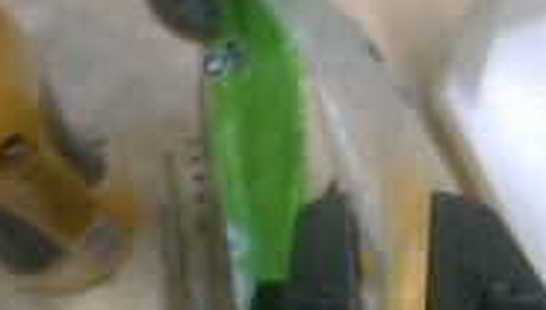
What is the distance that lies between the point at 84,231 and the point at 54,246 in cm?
1.2

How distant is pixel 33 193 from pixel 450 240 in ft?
0.481

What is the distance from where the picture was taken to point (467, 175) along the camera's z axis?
28.4 centimetres

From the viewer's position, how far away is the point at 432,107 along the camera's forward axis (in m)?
0.300

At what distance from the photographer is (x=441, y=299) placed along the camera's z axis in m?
0.089

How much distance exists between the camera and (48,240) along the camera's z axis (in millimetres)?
228

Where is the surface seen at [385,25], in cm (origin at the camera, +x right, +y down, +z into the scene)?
(5.6, -6.4, 32.1)

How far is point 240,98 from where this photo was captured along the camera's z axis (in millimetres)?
155

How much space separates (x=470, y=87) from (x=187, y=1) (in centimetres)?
18.1

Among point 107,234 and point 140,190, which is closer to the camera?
point 107,234

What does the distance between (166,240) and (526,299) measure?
218mm

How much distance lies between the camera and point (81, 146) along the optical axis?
0.228 metres

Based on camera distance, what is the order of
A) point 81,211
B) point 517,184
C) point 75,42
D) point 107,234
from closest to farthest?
point 81,211
point 107,234
point 517,184
point 75,42

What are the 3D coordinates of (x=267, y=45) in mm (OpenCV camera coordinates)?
(-1, -25, 150)

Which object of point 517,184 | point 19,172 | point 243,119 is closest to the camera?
point 243,119

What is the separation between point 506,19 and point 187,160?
164 millimetres

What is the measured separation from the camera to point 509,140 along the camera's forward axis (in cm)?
29.0

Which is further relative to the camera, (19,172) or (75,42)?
(75,42)

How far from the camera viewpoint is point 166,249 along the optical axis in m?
0.275

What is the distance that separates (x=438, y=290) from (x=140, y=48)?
0.827 feet

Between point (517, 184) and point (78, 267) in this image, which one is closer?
point (78, 267)

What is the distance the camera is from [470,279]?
78mm

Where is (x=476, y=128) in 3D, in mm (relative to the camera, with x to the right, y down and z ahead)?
(95, -12, 292)
